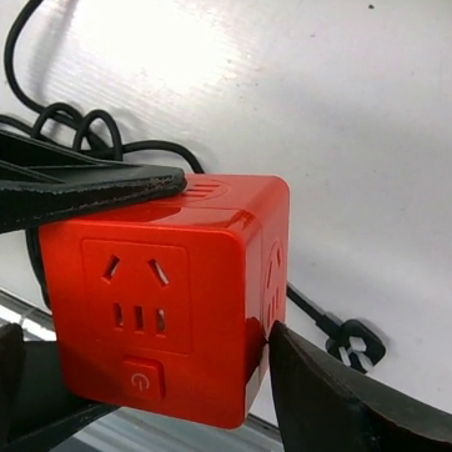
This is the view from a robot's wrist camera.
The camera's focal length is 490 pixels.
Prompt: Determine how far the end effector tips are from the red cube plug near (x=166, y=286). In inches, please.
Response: 1.2

